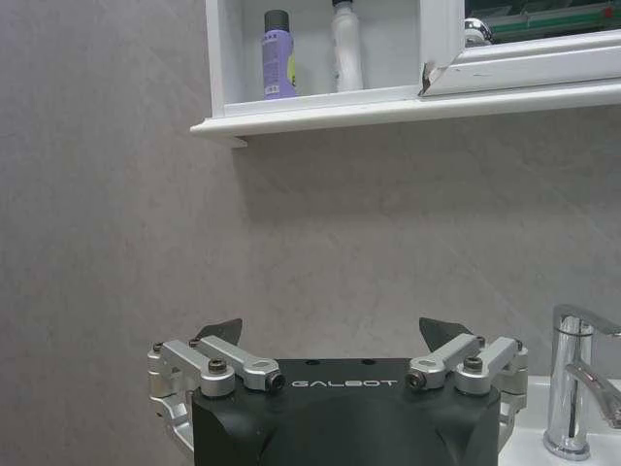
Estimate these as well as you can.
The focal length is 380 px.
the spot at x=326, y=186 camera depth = 582 millimeters
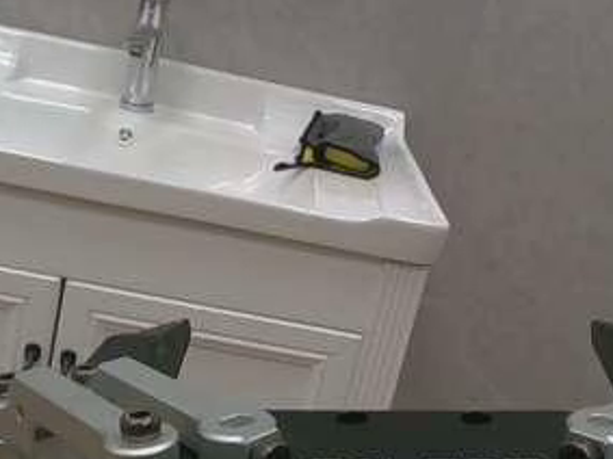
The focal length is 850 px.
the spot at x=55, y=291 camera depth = 893 millimeters
